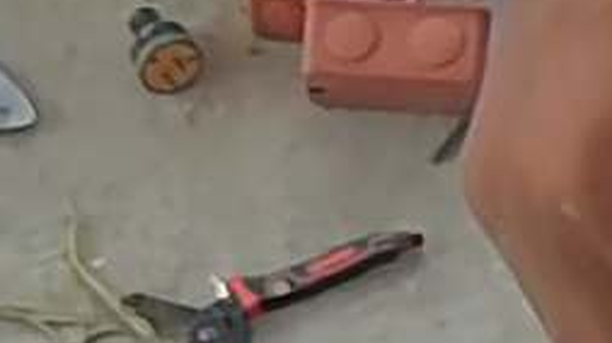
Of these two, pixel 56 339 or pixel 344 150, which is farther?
pixel 344 150

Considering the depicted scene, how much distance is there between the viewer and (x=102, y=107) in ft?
2.894

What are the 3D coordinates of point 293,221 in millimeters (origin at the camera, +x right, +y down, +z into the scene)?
(-7, 27, 831)

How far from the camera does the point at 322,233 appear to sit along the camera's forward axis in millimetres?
825

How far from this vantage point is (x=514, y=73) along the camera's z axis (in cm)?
20.3

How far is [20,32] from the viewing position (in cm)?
93.0

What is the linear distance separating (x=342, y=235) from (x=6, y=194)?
0.190 m

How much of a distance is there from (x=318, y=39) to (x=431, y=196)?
0.107m

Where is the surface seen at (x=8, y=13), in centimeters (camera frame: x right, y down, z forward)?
(-18.6, -9.9, 94.2)

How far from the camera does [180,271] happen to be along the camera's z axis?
810 millimetres

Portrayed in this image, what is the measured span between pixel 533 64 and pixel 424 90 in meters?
0.635

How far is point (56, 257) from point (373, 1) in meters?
0.227

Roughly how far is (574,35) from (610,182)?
20 mm

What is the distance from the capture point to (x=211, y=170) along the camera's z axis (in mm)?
854

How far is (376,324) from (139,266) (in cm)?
13.1

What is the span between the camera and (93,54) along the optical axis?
907 millimetres

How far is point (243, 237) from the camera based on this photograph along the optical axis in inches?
32.46

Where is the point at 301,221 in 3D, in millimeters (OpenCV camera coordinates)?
(-3, 27, 830)

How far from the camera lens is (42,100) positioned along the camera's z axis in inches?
34.85
